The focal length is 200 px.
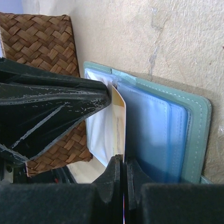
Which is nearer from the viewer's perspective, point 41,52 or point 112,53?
point 112,53

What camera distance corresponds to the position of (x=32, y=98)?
0.132 metres

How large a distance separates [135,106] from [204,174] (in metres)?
0.061

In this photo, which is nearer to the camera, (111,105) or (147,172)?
(147,172)

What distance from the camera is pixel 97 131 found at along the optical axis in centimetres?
21.0

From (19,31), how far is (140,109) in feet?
0.596

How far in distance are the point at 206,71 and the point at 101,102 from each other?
0.088m

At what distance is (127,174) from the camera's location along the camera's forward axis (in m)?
0.105

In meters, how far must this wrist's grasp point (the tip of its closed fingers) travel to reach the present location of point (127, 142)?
0.017

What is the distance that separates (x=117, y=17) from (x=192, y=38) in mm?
77

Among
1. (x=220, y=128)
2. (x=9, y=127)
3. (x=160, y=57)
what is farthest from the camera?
(x=9, y=127)

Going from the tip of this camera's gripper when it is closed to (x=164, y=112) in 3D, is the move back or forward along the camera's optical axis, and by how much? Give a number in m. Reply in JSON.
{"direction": "back", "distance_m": 0.032}

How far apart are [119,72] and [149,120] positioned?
0.052m

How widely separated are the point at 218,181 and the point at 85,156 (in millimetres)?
188

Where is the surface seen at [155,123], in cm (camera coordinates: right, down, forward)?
(2.7, 0.7, 12.3)

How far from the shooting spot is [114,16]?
0.511 ft

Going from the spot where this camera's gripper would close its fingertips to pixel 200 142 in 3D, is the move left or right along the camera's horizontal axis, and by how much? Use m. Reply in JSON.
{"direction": "right", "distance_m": 0.035}

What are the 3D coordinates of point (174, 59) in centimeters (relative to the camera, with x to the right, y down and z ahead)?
(3.4, -2.8, 10.7)

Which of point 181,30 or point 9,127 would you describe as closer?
point 181,30

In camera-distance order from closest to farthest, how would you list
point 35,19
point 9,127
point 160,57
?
1. point 160,57
2. point 9,127
3. point 35,19

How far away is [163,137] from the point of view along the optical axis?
117mm

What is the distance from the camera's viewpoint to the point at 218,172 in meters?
0.094

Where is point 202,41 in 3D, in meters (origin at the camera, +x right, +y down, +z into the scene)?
(0.042, -0.033, 0.090)

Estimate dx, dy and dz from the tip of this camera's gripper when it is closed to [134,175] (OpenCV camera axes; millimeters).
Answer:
(3, -6, -45)

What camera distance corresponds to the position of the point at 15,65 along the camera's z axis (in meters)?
0.144

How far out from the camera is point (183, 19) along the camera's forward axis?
9.7 centimetres

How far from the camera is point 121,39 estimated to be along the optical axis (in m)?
0.153
